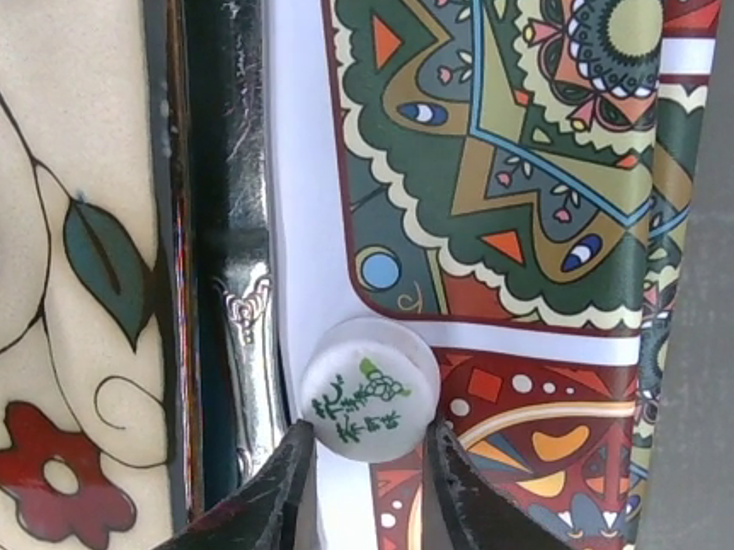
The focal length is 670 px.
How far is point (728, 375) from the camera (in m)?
0.15
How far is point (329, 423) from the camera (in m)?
0.14
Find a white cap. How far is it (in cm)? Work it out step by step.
Pixel: (370, 382)
Edges: (339, 454), (403, 326)
Span in pixels = sqrt((403 - 339)**2 + (454 - 326)**2) = 143 px
True span ~ 3.0 cm
Distance = focal length * true span / span in pixels = 670 * 3.0 / 143 = 14.1 cm
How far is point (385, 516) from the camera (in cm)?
16.3
